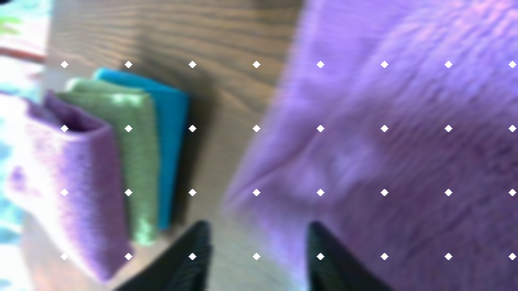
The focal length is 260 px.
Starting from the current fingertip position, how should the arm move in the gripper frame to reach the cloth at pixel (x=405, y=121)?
Right 2.6 in, up 1.3 in, forward 1.5 in
